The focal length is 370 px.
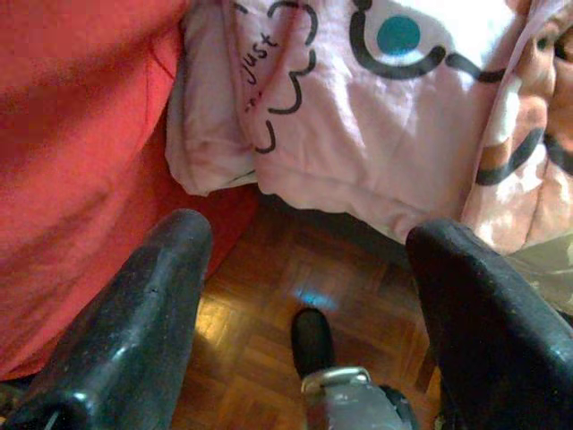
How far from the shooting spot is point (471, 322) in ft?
0.233

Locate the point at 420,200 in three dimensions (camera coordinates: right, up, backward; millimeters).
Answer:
(104, 10, -278)

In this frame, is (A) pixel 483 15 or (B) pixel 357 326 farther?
(B) pixel 357 326

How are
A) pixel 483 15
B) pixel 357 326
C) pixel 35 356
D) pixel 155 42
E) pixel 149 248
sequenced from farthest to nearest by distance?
pixel 357 326
pixel 35 356
pixel 155 42
pixel 483 15
pixel 149 248

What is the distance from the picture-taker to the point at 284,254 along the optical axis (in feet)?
2.255

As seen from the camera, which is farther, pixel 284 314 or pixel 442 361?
pixel 284 314

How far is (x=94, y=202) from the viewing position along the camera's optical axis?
0.963 ft

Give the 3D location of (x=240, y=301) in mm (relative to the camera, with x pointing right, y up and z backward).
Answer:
(-85, -164, -673)

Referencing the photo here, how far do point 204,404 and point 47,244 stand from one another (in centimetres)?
48.9

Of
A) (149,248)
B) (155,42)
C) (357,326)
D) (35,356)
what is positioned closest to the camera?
(149,248)

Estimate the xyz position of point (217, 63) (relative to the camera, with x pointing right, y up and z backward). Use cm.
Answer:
(-6.2, 13.6, -32.7)

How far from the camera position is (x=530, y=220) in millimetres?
236

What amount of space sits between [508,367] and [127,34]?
0.921ft

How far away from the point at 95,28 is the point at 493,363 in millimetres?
263

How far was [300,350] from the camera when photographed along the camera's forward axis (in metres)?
0.630

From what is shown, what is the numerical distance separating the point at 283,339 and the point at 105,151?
0.493m

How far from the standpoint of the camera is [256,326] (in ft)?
2.182

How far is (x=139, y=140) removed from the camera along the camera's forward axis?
1.008 feet

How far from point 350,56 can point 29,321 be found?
33.3cm

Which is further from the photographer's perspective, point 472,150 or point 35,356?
point 35,356

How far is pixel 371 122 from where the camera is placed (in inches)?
10.00

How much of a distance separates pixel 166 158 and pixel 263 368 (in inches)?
17.19

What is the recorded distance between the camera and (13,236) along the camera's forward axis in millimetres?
241
